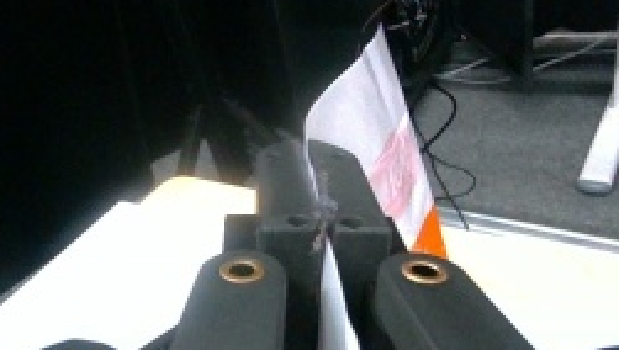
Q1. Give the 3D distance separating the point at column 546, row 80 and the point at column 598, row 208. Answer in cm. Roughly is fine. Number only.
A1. 65

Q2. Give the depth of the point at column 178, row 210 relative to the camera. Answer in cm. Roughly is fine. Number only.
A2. 55

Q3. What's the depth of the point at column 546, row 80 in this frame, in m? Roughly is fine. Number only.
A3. 1.83

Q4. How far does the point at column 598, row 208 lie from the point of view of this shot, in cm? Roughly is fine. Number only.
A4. 133

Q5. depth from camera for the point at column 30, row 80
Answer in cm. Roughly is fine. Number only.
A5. 107

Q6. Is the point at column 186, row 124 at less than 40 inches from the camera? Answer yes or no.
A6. no

